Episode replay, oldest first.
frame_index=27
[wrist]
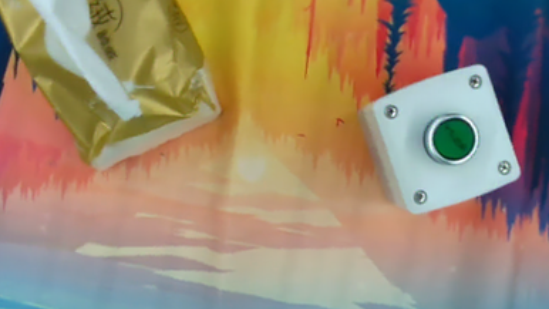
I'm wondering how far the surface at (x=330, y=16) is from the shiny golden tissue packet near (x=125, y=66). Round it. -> Between the shiny golden tissue packet near (x=125, y=66) and the surface at (x=330, y=16), the distance is 15 centimetres.
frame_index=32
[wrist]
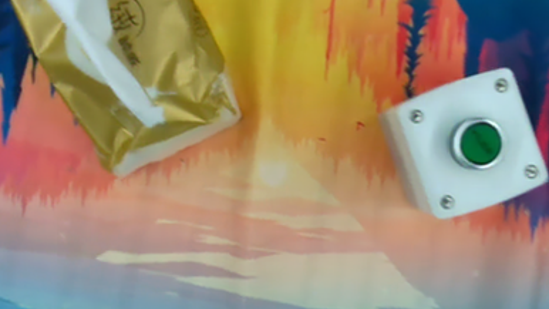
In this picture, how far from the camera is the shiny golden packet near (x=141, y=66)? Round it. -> The depth at the shiny golden packet near (x=141, y=66) is 37 centimetres.
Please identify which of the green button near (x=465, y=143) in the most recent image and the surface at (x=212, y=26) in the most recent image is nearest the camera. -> In the depth comparison of the green button near (x=465, y=143) in the most recent image and the surface at (x=212, y=26) in the most recent image, the closer one is the green button near (x=465, y=143) in the most recent image.
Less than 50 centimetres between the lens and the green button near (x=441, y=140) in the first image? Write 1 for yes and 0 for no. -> 1
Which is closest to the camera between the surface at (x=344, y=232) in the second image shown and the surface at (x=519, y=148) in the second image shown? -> Out of the surface at (x=344, y=232) in the second image shown and the surface at (x=519, y=148) in the second image shown, closest to the camera is the surface at (x=519, y=148) in the second image shown.
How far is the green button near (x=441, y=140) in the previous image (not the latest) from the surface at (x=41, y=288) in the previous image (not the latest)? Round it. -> The distance of the green button near (x=441, y=140) in the previous image (not the latest) from the surface at (x=41, y=288) in the previous image (not the latest) is about 28 centimetres.
